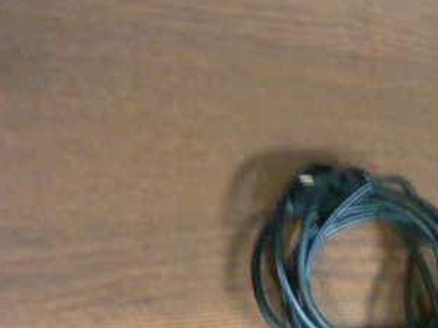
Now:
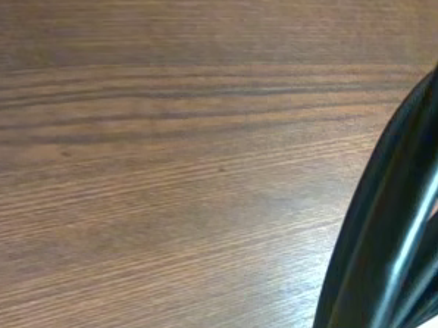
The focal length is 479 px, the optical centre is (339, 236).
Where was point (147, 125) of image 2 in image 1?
[381, 266]
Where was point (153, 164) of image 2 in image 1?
[382, 297]
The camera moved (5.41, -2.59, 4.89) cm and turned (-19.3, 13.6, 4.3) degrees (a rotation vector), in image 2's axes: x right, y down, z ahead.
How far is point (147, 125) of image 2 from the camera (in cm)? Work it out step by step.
Match in image 1: (381, 266)
Lens distortion: small
With the camera's turn undone = (381, 266) rotated by (19.3, -13.6, -4.3) degrees = (261, 101)
Disparity in x = 261 − 147 = 114 px
Pixels from centre = 261 − 339 = -78 px
Depth = (focal length × move right − pixels from centre × move ahead) ÷ disparity = (479 × 5.41 − (-78) × 4.89) ÷ 114 = (2591.39 − (-381.42)) ÷ 114 = 2972.81 ÷ 114 = 26.1 cm
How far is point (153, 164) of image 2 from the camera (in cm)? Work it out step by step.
Match in image 1: (382, 297)
Lens distortion: small
With the camera's turn undone = (382, 297) rotated by (19.3, -13.6, -4.3) degrees = (265, 134)
Disparity in x = 265 − 153 = 112 px
Pixels from centre = 265 − 339 = -74 px
Depth = (focal length × move right − pixels from centre × move ahead) ÷ disparity = (479 × 5.41 − (-74) × 4.89) ÷ 112 = (2591.39 − (-361.86)) ÷ 112 = 2953.25 ÷ 112 = 26.4 cm
